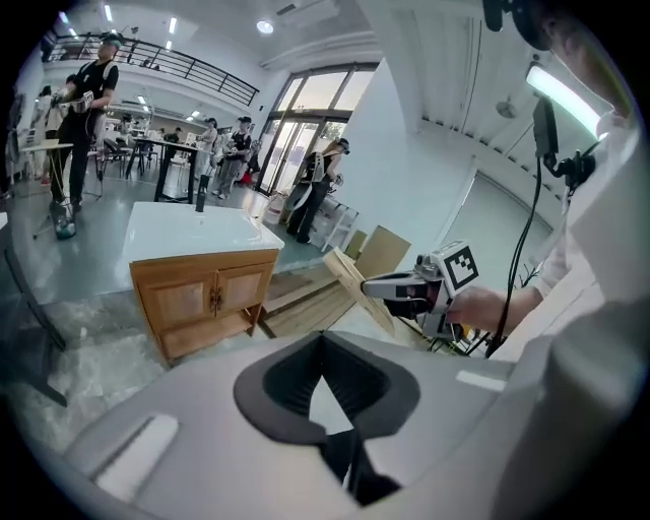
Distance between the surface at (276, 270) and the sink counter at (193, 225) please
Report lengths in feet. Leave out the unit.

3.2

